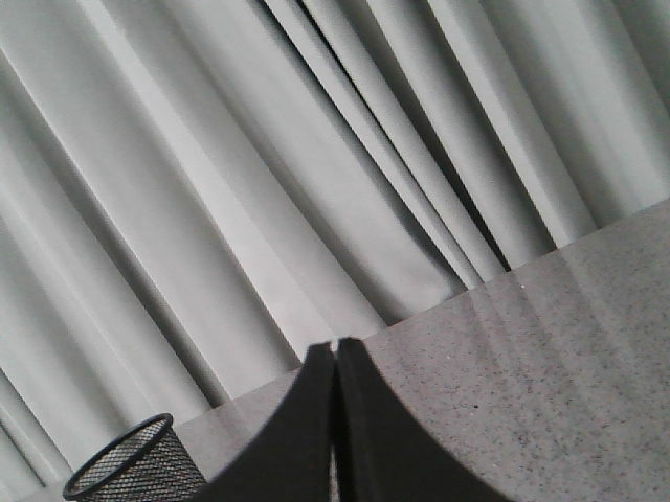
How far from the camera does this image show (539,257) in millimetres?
647

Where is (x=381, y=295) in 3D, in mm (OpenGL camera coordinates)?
(59, -76, -706)

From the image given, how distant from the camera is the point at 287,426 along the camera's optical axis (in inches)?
3.06

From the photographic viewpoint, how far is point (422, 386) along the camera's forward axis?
45.6 cm

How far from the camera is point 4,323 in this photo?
76.1 cm

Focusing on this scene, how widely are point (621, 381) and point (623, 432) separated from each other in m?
0.05

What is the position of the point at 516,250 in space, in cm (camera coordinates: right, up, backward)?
(22.3, -1.3, -64.7)

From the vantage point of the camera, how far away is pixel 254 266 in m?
0.68

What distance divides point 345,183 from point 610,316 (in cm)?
36.4

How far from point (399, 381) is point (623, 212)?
1.142ft

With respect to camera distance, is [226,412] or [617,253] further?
[226,412]

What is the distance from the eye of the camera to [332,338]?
2.215 feet

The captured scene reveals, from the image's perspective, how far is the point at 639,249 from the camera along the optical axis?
1.589 ft

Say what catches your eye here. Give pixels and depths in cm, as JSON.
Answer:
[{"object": "bin", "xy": [134, 466], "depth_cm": 37.2}]

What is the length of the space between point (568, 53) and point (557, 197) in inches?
6.40

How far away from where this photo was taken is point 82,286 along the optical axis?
2.335 feet

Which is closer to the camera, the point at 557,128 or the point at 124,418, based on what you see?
the point at 557,128

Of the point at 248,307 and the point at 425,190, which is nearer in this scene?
the point at 425,190
